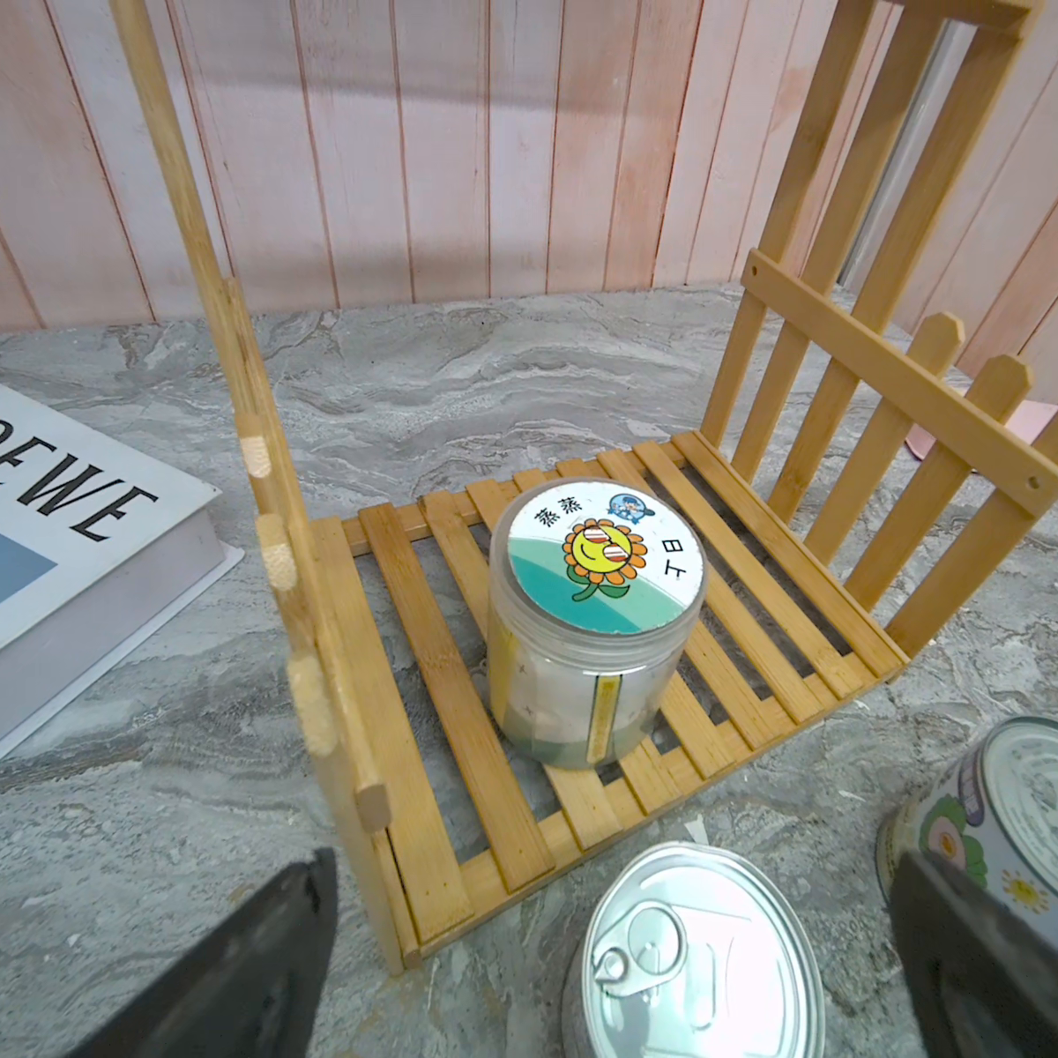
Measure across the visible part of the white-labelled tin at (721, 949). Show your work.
True size ≈ 7.4 cm
Opposite edges: (578, 949), (810, 949)
Apparent size = 810 − 578 = 232 px
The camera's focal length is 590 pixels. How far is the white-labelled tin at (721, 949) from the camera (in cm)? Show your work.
Depth = focal length × true size / apparent size = 590 × 7.4 / 232 = 18.8 cm
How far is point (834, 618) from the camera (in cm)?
33.5
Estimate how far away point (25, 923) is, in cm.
20.5
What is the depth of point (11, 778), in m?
0.233
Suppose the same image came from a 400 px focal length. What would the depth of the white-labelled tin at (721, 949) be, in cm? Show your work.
Depth = focal length × true size / apparent size = 400 × 7.4 / 232 = 12.8 cm
